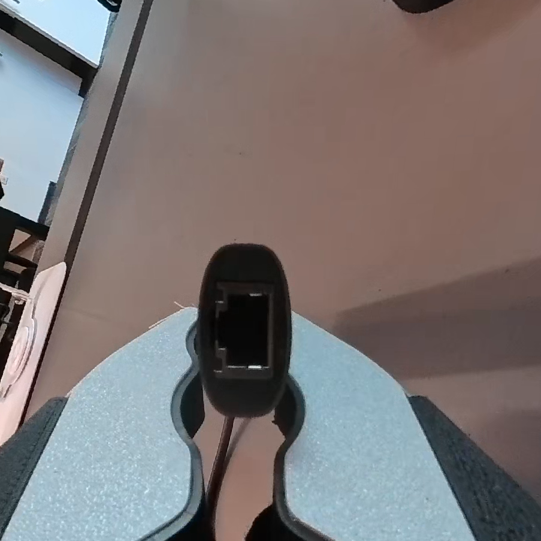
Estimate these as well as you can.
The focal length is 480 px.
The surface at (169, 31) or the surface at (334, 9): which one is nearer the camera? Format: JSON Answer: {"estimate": "surface at (334, 9)"}
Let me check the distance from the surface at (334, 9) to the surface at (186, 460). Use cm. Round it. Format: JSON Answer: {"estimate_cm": 28}
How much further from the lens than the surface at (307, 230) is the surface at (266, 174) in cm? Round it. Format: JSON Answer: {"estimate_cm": 5}
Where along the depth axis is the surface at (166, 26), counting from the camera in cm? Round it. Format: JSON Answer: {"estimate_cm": 57}
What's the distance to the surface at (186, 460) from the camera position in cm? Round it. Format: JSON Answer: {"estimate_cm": 7}
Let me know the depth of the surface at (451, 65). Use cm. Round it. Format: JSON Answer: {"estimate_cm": 21}
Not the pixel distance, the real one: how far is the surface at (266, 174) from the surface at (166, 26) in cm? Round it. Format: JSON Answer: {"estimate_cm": 37}
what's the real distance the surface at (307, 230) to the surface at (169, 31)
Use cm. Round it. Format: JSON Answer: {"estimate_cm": 41}
